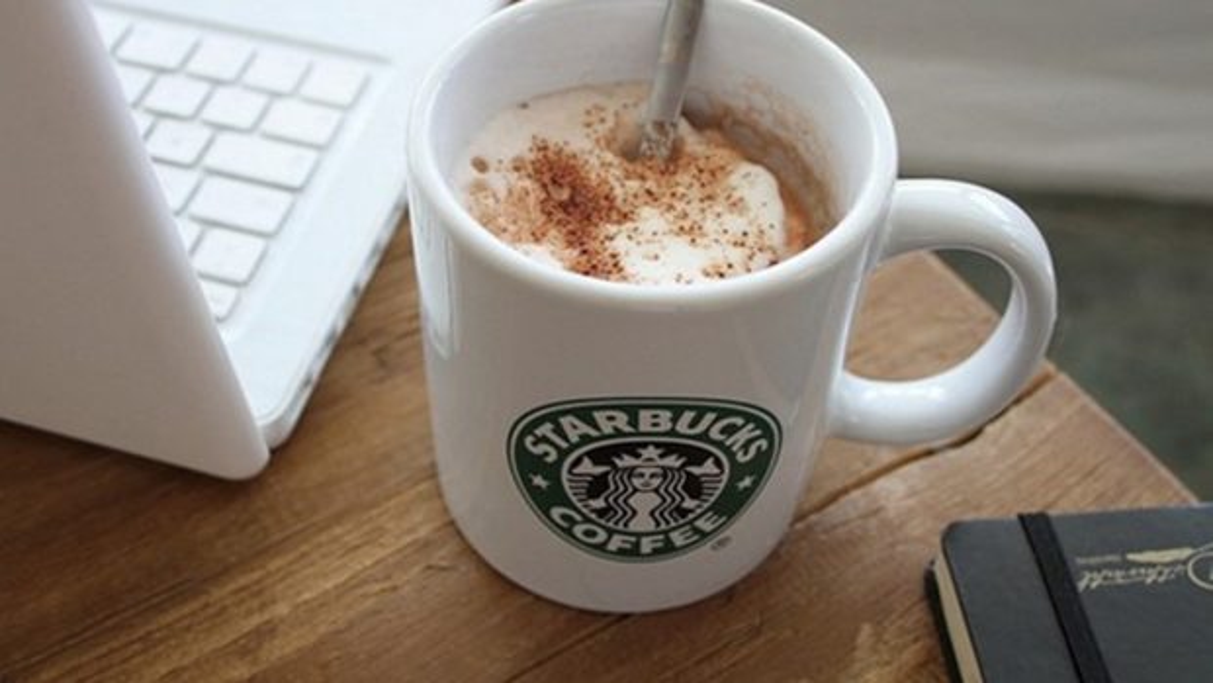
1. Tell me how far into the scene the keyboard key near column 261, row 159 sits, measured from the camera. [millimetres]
It's roughly 521 millimetres from the lens.
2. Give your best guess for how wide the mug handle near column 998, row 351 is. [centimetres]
I'd say 4.0 centimetres.
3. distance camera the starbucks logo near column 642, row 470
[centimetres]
Roughly 41.8 centimetres from the viewpoint.
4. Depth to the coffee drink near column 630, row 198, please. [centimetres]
About 43.9 centimetres from the camera.
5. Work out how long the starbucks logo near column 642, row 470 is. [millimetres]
I'd say 53 millimetres.
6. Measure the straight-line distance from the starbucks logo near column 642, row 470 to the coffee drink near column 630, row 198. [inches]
Estimated: 2.4 inches.
